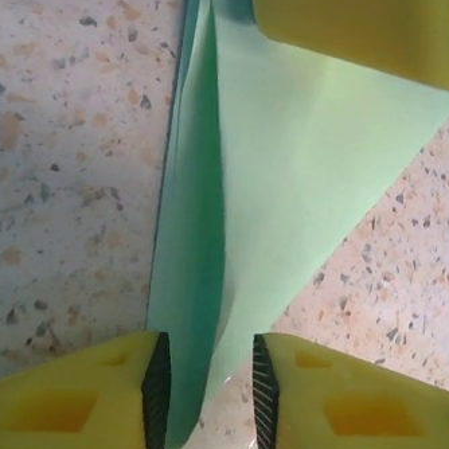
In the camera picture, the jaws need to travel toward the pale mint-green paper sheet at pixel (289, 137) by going up.
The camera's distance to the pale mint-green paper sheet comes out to 11.3 cm.
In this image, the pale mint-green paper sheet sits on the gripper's right.
